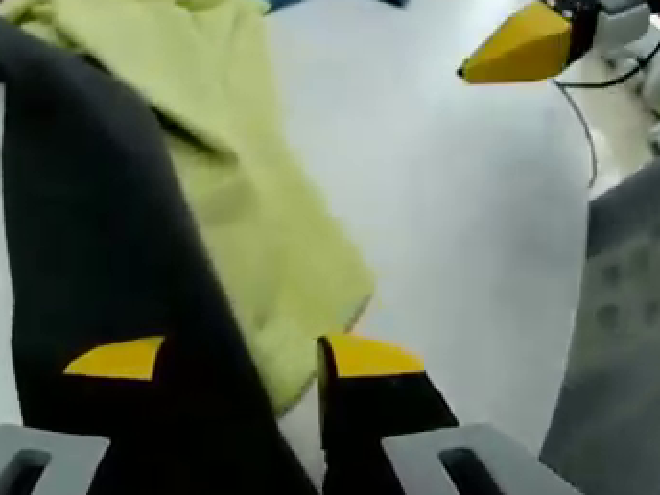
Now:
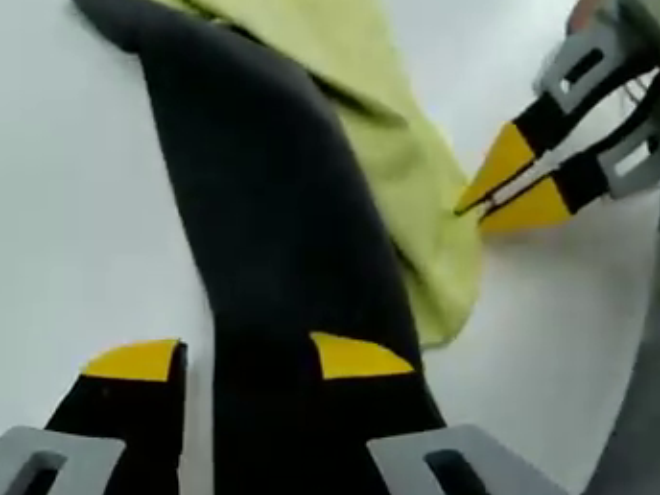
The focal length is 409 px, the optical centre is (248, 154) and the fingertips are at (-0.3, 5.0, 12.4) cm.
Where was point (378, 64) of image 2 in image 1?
[240, 94]
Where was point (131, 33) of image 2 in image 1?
out of view
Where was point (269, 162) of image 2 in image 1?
[93, 198]
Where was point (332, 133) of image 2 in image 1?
[157, 168]
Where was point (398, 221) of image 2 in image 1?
[222, 266]
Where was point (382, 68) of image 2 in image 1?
[243, 98]
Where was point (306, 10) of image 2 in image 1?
[172, 39]
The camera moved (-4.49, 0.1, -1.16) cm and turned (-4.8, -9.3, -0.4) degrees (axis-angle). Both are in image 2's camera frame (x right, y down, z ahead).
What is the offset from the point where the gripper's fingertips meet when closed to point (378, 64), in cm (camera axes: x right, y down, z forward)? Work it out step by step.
Same point in image 1: (240, 94)
Lens distortion: too large to triangulate
Depth by eye ~ 23.9 cm
Right of the camera ~ 8.0 cm
Down from the camera ~ -5.6 cm
From the fingertips = (right, down, depth) - fingertips = (8.0, -5.6, 23.9) - (-0.3, 5.0, 12.4) = (8.3, -10.6, 11.5) cm
Is that point where the fingertips would close? no
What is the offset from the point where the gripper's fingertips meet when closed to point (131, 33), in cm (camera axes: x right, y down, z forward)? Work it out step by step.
Same point in image 1: out of view, so can't triangulate
Depth by eye ~ 24.1 cm
Right of the camera ~ -7.4 cm
Down from the camera ~ -7.6 cm
From the fingertips = (right, down, depth) - fingertips = (-7.4, -7.6, 24.1) - (-0.3, 5.0, 12.4) = (-7.1, -12.6, 11.7) cm
Is that point where the fingertips would close? no
